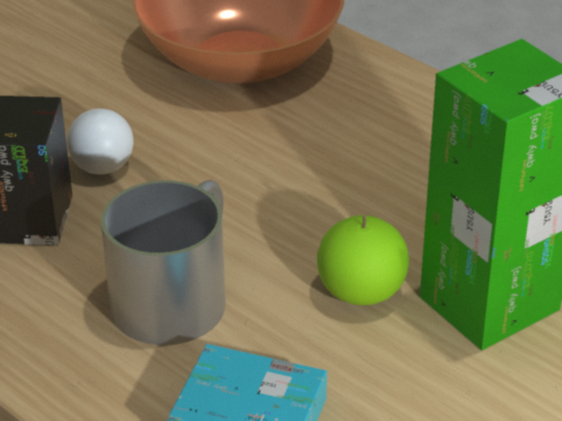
**Question:** The box at pixel (495, 194) is how far from the camera? Use cm.
**Answer:** 92.8

**Question:** distance camera the mug at pixel (170, 280)
Use cm.
**Answer:** 98.0

**Question:** Would you say point (26, 140) is behind the bowl at pixel (238, 34), depth-wise, from the camera's view? Return a boolean.
**Answer:** false

**Question:** Would you say point (75, 243) or point (499, 254) is farther from the camera?
**Answer:** point (75, 243)

